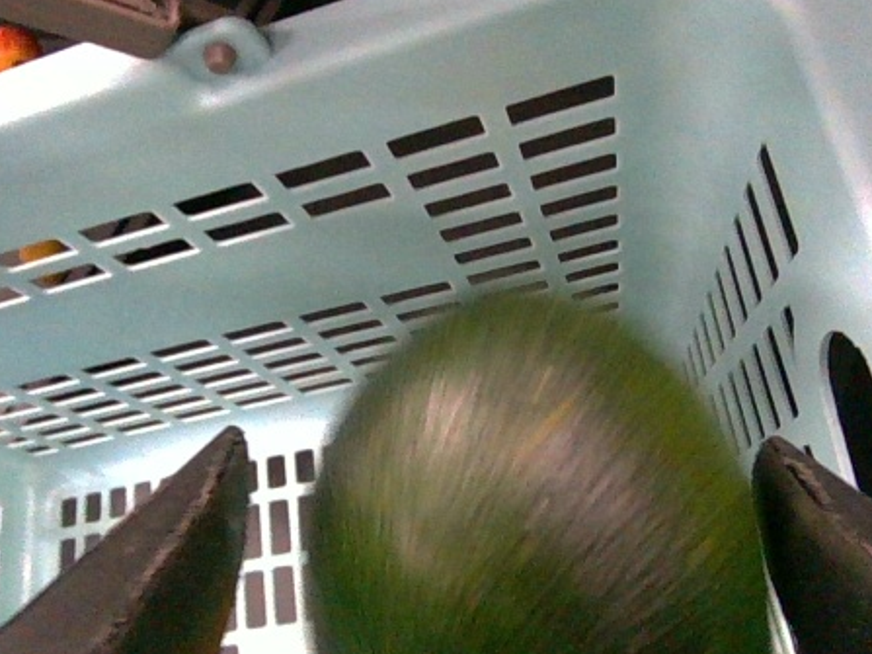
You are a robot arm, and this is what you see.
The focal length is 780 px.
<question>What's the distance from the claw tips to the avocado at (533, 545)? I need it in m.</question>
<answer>About 0.018 m</answer>
